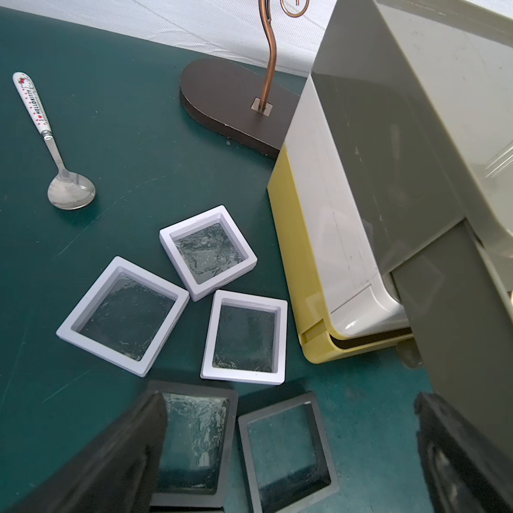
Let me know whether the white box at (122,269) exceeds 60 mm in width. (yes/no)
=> Yes.
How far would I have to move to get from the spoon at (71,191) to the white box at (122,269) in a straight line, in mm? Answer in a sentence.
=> The real-world distance between the spoon at (71,191) and the white box at (122,269) is approximately 86 mm.
